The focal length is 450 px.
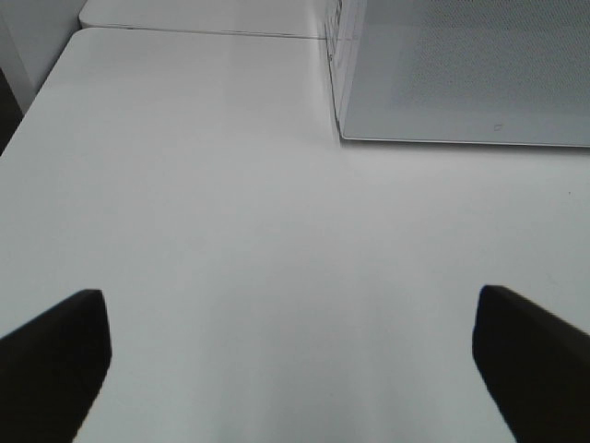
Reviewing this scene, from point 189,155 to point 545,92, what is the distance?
1.210 ft

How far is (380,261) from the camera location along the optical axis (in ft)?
1.328

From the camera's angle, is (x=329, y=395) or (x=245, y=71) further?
(x=245, y=71)

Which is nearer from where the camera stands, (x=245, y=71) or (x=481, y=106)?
(x=481, y=106)

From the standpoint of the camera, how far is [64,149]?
0.479 meters

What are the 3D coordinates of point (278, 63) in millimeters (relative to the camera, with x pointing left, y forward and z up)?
(19, 613, 186)

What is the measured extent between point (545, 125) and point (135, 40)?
0.528m

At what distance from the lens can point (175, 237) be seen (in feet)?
1.337

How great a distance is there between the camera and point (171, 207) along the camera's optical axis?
43.2 cm

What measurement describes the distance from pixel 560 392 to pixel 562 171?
1.562 feet

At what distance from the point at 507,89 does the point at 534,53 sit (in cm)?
4.1

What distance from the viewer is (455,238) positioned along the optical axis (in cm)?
42.5

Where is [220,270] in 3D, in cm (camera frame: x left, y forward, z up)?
(6.2, 38.6, -5.9)

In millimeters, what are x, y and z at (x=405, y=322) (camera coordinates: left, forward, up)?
(-89, 365, -97)

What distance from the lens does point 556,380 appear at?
0.294ft

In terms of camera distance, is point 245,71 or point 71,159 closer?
point 71,159

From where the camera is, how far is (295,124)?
530 mm

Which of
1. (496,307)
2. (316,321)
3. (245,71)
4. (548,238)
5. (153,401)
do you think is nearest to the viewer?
(496,307)

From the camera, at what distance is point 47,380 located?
0.092 metres

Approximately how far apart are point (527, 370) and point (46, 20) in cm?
66.4

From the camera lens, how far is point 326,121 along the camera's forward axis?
0.537 metres

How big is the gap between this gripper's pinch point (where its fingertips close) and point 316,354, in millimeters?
236

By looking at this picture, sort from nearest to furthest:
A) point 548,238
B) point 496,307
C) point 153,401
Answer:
point 496,307
point 153,401
point 548,238

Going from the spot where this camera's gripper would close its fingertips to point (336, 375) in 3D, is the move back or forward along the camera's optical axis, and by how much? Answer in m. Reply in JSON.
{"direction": "forward", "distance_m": 0.211}

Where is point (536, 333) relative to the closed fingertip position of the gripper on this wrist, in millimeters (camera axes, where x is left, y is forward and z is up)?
(-51, -25, 4)

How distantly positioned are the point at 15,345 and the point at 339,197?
38.2 cm

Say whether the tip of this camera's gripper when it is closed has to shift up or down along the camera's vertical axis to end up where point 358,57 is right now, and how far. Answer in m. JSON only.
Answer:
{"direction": "up", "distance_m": 0.169}
